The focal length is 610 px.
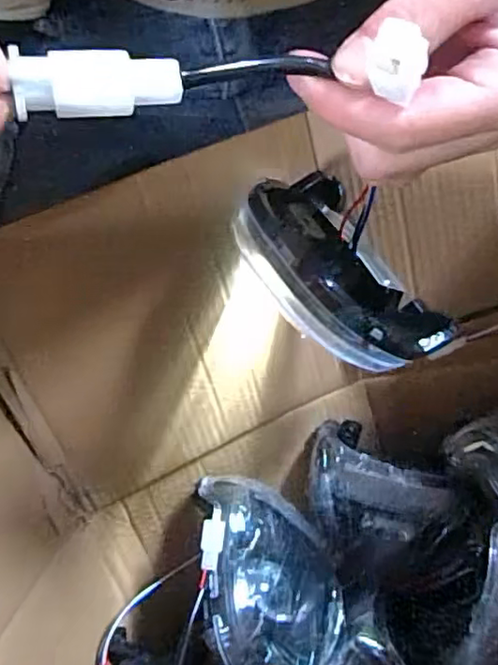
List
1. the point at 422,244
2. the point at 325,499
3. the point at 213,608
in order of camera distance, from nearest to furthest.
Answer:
the point at 213,608 < the point at 422,244 < the point at 325,499

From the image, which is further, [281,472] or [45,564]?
[281,472]

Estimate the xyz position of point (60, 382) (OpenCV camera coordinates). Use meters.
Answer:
(-0.116, 0.031, 0.381)

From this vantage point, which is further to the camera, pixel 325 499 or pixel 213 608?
pixel 325 499

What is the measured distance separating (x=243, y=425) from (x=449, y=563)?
176mm

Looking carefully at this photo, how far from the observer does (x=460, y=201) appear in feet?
1.309

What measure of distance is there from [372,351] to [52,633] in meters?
0.274

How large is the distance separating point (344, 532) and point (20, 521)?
0.783 feet

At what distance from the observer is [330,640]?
430 millimetres

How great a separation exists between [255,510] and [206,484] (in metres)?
0.045

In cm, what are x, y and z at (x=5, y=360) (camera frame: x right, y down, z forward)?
(-14.1, 1.6, 35.8)

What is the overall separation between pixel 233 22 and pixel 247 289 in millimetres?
172

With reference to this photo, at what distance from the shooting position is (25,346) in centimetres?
36.1

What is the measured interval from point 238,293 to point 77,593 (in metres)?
0.229

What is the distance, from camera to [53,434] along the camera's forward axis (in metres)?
0.391

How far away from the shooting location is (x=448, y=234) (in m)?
0.417

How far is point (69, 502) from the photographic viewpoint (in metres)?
0.416

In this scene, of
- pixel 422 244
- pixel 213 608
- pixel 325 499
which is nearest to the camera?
pixel 213 608

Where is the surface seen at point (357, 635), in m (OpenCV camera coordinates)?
(0.079, 0.220, 0.451)

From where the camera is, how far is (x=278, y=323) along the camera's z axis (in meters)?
0.440

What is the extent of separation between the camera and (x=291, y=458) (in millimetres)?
495

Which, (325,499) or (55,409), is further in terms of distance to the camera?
(325,499)

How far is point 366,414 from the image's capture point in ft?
1.619
